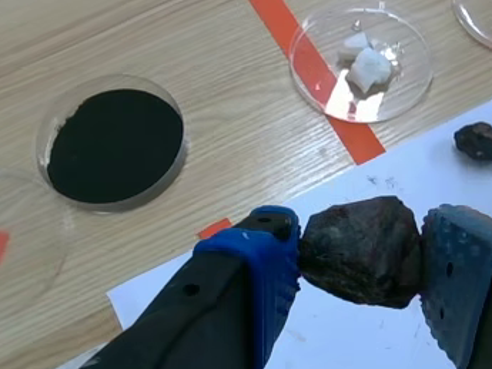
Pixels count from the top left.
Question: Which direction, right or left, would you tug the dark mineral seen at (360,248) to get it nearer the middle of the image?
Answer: left

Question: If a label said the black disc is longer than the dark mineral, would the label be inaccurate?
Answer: no

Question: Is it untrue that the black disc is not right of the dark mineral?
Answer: no

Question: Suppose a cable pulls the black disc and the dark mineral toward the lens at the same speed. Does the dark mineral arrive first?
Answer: yes

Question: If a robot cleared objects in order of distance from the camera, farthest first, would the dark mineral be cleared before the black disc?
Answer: no

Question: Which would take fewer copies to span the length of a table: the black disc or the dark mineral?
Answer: the black disc

